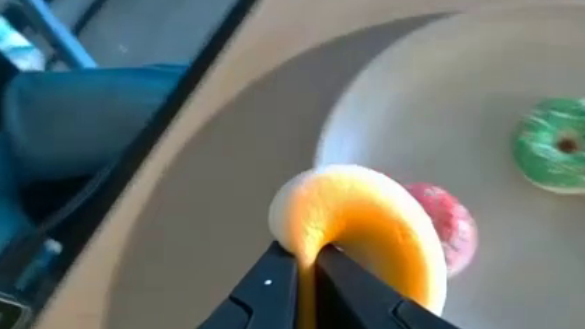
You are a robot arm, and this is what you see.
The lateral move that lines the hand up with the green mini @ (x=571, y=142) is 139 mm right.
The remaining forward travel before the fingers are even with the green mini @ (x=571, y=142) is 115 mm.
